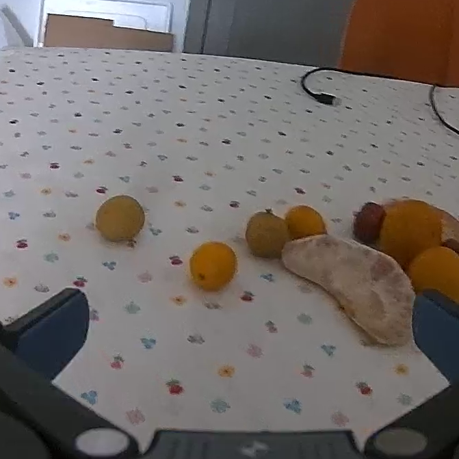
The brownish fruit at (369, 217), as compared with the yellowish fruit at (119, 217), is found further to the right in the image.
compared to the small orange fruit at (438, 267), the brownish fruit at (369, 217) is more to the left in this shot.
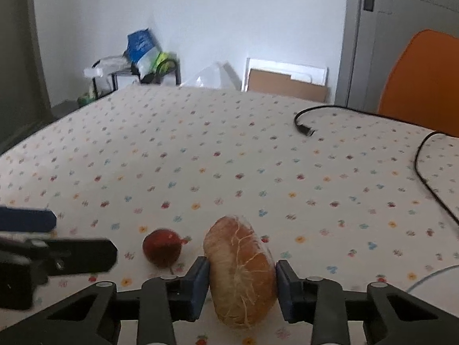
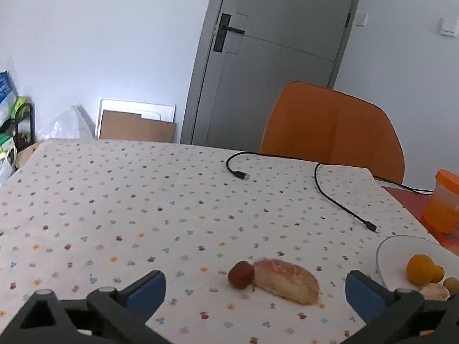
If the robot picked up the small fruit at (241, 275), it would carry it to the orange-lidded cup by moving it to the right in the frame.
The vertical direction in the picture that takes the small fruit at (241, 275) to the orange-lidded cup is up.
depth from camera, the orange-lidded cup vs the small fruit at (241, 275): farther
